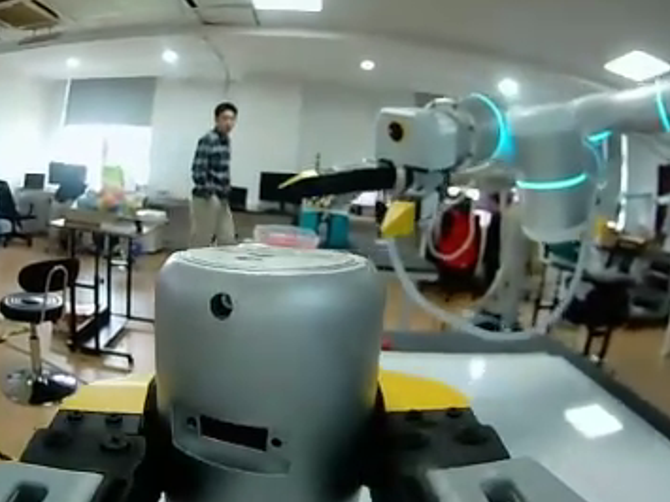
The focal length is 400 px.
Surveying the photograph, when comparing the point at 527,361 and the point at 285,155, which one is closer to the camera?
the point at 527,361

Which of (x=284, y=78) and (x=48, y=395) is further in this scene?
(x=284, y=78)

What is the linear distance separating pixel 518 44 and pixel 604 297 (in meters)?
2.67

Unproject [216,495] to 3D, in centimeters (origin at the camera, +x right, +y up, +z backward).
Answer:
(-2.3, -5.5, -7.3)

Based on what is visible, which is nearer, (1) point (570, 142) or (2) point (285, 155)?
(1) point (570, 142)

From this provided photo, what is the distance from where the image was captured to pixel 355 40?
11.720 feet

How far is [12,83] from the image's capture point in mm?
3654

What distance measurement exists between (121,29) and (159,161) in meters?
1.76

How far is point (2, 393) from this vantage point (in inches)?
49.62

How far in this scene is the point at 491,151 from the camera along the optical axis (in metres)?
0.49

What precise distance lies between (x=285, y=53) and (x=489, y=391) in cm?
427.5

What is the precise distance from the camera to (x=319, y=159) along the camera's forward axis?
15.870ft

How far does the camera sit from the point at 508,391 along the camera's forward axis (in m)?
0.49

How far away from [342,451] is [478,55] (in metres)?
4.39

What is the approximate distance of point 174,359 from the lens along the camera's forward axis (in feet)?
0.25

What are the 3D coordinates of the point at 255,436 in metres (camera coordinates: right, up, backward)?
(-0.014, -0.037, -0.072)

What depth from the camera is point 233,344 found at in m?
0.07
